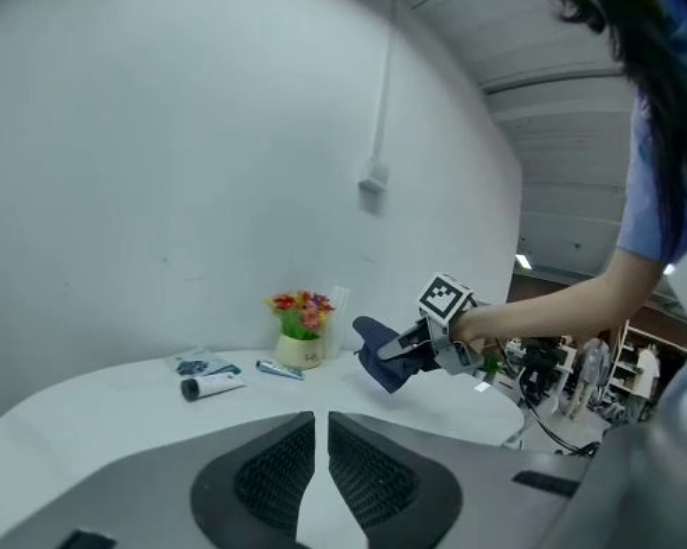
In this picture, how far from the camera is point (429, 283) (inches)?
13.5 inches
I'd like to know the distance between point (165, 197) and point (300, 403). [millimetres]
530 millimetres
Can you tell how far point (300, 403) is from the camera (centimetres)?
34.8 centimetres
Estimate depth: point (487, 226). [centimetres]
127.0 centimetres
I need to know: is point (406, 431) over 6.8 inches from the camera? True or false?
false
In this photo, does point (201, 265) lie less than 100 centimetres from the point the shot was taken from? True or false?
true
